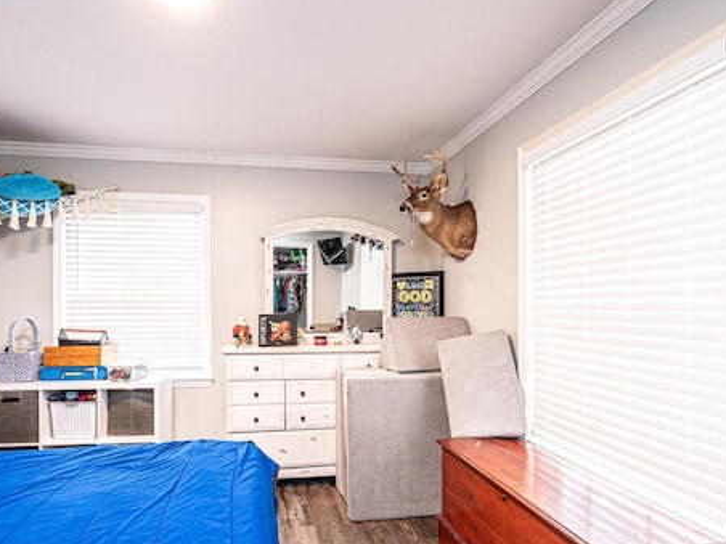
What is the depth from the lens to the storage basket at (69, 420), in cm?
319.1
